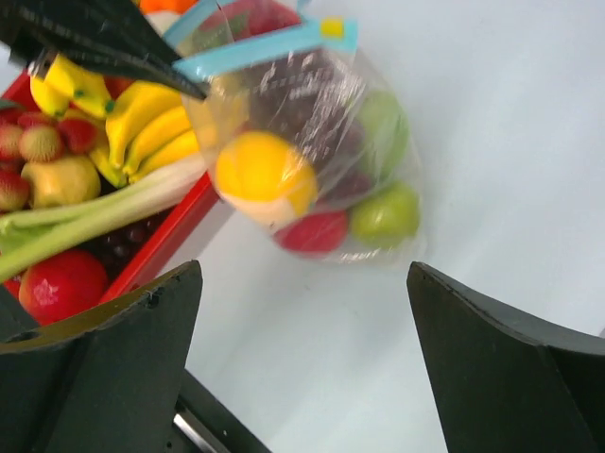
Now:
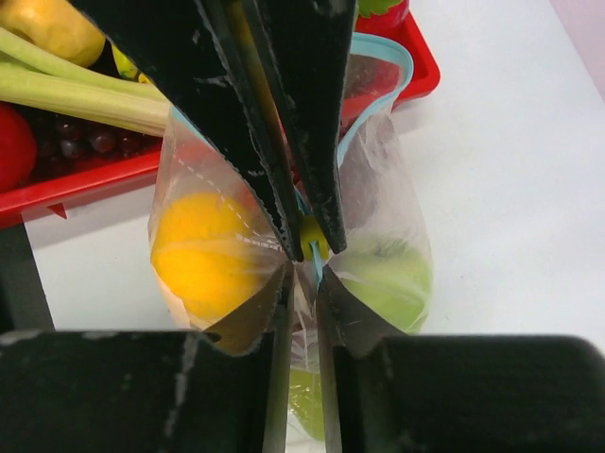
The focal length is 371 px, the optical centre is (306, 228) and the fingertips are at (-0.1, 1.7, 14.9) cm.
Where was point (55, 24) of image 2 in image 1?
[64, 186]
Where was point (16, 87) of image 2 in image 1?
[64, 238]
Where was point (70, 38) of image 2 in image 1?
[76, 188]
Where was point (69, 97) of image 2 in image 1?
[95, 224]
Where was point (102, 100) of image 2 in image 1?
[113, 212]
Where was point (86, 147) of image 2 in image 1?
[129, 243]
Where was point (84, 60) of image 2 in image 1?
[93, 194]
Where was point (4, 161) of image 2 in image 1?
[86, 283]
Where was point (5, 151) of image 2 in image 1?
[85, 275]
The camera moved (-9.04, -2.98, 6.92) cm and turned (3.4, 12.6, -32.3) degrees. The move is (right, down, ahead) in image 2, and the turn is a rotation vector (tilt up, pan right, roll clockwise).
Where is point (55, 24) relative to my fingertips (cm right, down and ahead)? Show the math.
Same point in image 1: (64, 186)
Lens distortion: small
Without the rotation = (64, 186) rotated by (-3.4, -12.6, 32.3) degrees = (5, 35)
Disparity in x = 5 - 55 = -50 px
Pixels from centre = 5 - 306 = -301 px
Depth = (focal length * move right - pixels from centre * move ahead) / disparity = (371 * (-9.04) - (-301) * 6.92) / (-50) = (-3353.84 - (-2082.92)) / (-50) = -1270.92 / (-50) = 25.4 cm
Right of the camera: about -17.5 cm
Down from the camera: about -14.3 cm
Offset = (right, down, depth) - fingertips = (-17.5, -14.3, 25.4) - (-0.1, 1.7, 14.9) = (-17.4, -16.0, 10.5) cm
If I closed now, would that point be between the fingertips? no
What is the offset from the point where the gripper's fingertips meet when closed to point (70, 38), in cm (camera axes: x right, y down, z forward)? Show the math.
Same point in image 1: (76, 188)
Lens distortion: small
Without the rotation = (76, 188) rotated by (-3.4, -12.6, 32.3) degrees = (17, 45)
Disparity in x = 17 - 70 = -53 px
Pixels from centre = 17 - 306 = -289 px
Depth = (focal length * move right - pixels from centre * move ahead) / disparity = (371 * (-9.04) - (-289) * 6.92) / (-53) = (-3353.84 - (-1999.88)) / (-53) = -1353.96 / (-53) = 25.5 cm
Right of the camera: about -16.5 cm
Down from the camera: about -13.3 cm
Offset = (right, down, depth) - fingertips = (-16.5, -13.3, 25.5) - (-0.1, 1.7, 14.9) = (-16.4, -15.0, 10.6) cm
If I closed now, would that point be between the fingertips? no
